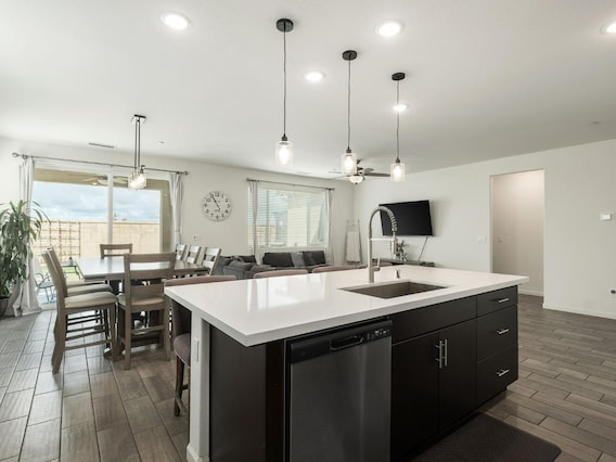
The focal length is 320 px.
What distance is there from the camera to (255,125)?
4.08 metres

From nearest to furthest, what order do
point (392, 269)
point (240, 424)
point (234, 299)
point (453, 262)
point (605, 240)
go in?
point (240, 424) < point (234, 299) < point (392, 269) < point (605, 240) < point (453, 262)

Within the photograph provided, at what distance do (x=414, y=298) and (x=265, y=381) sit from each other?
921 millimetres

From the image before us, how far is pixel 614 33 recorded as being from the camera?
7.43 feet

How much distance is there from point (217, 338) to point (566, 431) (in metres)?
2.30

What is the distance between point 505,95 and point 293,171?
4663 millimetres

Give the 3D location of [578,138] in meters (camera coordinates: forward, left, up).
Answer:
(4.78, -3.88, 1.33)

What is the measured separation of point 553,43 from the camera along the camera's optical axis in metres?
2.38

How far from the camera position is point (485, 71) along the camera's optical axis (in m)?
2.75

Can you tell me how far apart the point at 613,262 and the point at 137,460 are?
628cm

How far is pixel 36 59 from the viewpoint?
2466mm

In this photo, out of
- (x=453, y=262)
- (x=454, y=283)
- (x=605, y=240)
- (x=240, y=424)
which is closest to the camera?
(x=240, y=424)

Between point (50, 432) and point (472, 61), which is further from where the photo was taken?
point (472, 61)

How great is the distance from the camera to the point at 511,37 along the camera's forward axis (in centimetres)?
229

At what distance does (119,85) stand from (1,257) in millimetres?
3141

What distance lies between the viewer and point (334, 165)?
259 inches

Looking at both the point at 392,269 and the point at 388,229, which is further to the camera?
the point at 388,229

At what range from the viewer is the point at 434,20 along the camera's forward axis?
2.08 m

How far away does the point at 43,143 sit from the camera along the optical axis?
4804 mm

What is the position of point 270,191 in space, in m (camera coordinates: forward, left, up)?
(7.37, 0.88, 0.91)

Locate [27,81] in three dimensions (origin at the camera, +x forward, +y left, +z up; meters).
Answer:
(2.84, 2.58, 1.37)

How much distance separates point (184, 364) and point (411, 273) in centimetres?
191
